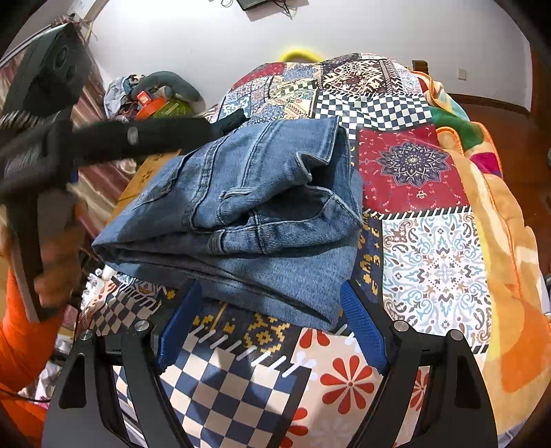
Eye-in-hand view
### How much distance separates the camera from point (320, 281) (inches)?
5.1 in

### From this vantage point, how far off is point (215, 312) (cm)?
14.2 cm

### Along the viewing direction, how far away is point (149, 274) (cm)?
18.5 cm

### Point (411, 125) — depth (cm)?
29.1 cm

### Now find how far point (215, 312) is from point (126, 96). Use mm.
2104 mm

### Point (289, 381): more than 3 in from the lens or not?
yes

